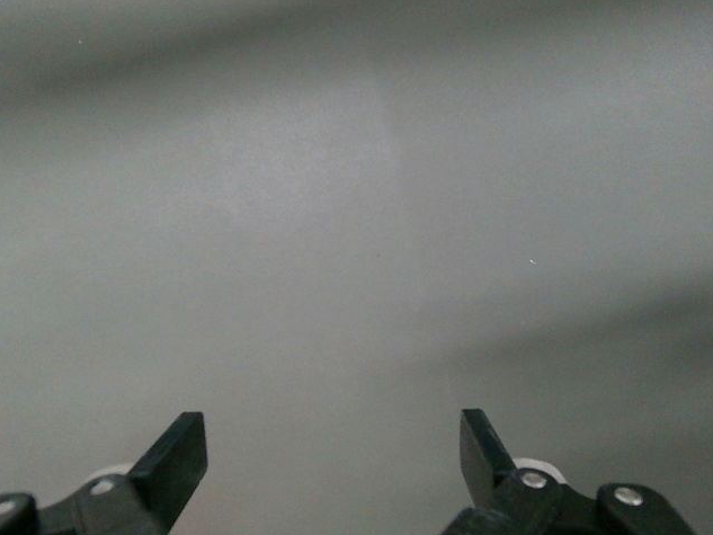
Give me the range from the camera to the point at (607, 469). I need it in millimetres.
About 563 millimetres.
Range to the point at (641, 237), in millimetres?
About 524 millimetres.
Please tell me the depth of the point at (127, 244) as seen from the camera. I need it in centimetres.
About 57.5 centimetres.
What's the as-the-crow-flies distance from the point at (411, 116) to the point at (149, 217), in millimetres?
About 358 millimetres.
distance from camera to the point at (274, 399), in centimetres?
About 58.6 centimetres.
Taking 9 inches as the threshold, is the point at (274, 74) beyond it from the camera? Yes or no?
Yes.
